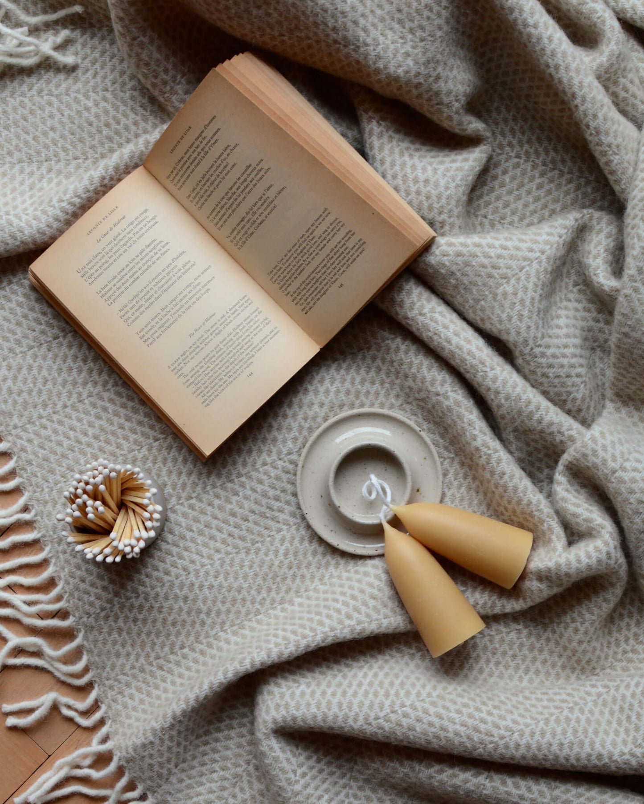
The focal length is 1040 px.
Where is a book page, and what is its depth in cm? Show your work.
Position in the image: (172, 312)
Edge pixels: (80, 220), (261, 401)
Size in the image = √((261 - 80)² + (401 - 220)²) = 256 px
Physical size ≈ 17.9 cm
Distance = focal length × physical size / size in the image = 1040 × 17.9 / 256 = 72.7 cm
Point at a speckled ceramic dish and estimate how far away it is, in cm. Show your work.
Position in the image: (353, 467)
Edge pixels: (311, 526), (415, 425)
Size in the image = √((415 - 311)² + (526 - 425)²) = 145 px
Physical size ≈ 10.3 cm
Distance = focal length × physical size / size in the image = 1040 × 10.3 / 145 = 73.9 cm
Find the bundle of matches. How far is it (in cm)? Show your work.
Position in the image: (112, 512)
Edge pixels: (63, 531), (159, 493)
Size in the image = √((159 - 63)² + (531 - 493)²) = 103 px
Physical size ≈ 7.0 cm
Distance = focal length × physical size / size in the image = 1040 × 7.0 / 103 = 70.7 cm
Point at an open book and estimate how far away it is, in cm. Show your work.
Position in the image: (228, 252)
Edge pixels: (119, 371), (338, 136)
Size in the image = √((338 - 119)² + (371 - 136)²) = 321 px
Physical size ≈ 22.3 cm
Distance = focal length × physical size / size in the image = 1040 × 22.3 / 321 = 72.2 cm
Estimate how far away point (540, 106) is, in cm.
72.5
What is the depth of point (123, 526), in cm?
70.3
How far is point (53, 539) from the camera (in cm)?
74.6
